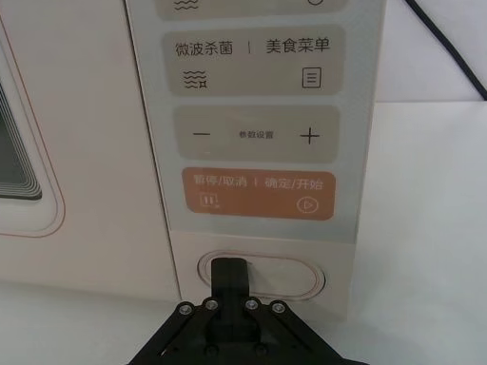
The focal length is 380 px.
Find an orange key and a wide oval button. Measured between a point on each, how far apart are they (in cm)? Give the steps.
Orange key: pixel (256, 193), depth ≈ 14.4 cm
Wide oval button: pixel (286, 278), depth ≈ 16.4 cm
Gap across the image ≈ 4.4 cm
Depth gap = 16.4 - 14.4 = 2.0 cm
Distance = √(gap across the image² + depth gap²) = √(4.4² + 2.0²) = 4.8 cm
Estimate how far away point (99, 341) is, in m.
0.190
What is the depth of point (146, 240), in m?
0.171
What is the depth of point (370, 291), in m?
0.201
